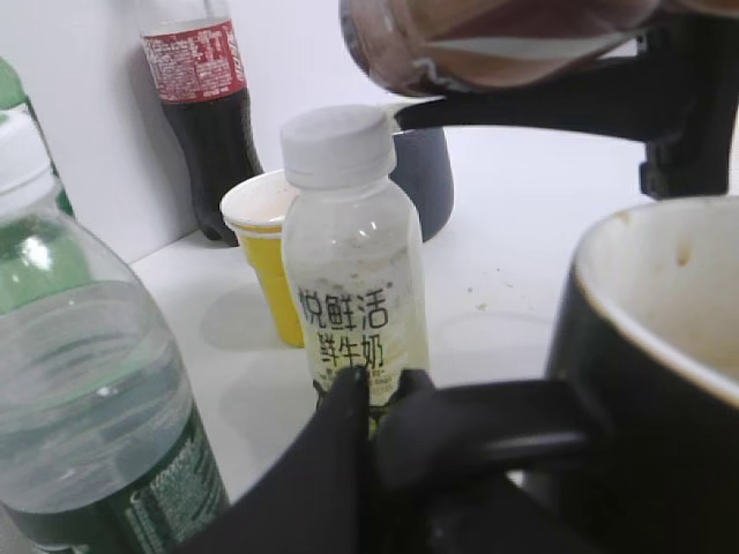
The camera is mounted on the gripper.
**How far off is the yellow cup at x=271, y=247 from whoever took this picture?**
Looks like 28.5 cm.

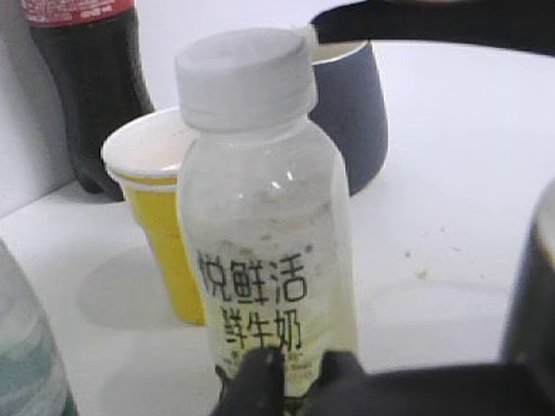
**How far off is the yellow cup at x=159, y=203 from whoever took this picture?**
Looks like 28.7 cm.

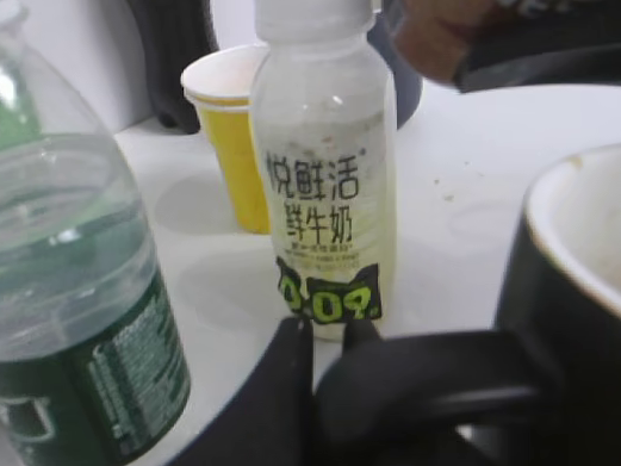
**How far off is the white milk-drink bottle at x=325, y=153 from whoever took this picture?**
Looks like 19.7 cm.

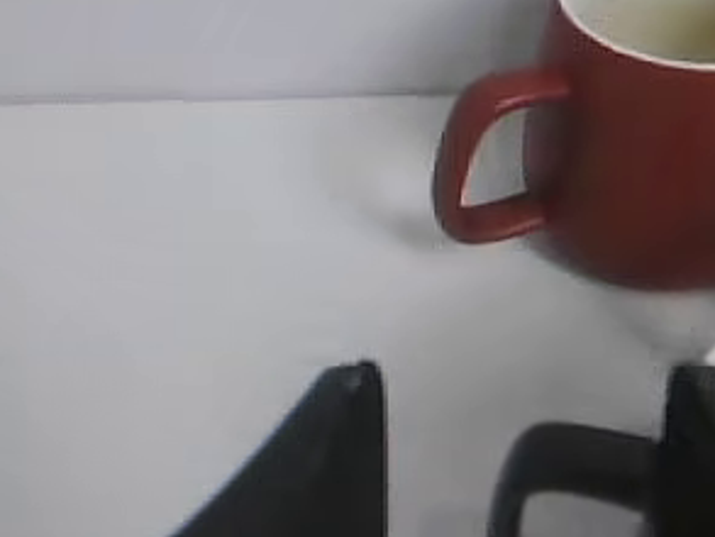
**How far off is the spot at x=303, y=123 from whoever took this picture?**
Looks like 43.0 cm.

